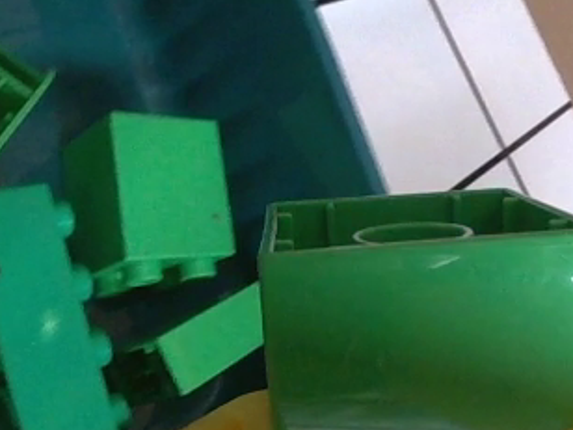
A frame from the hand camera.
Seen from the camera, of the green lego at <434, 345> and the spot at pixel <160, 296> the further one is the spot at pixel <160, 296>.
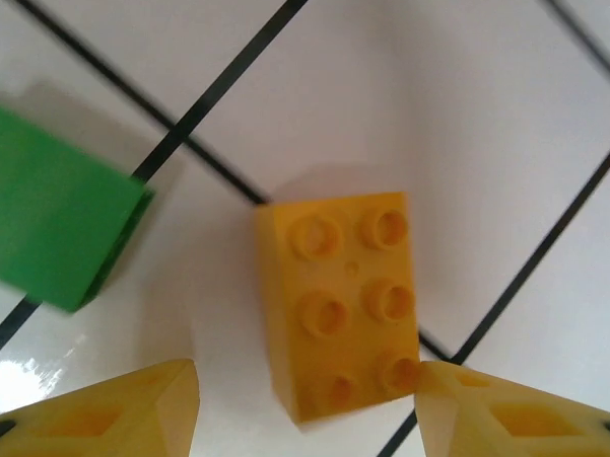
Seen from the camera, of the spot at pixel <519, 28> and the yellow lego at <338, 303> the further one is the spot at pixel <519, 28>.
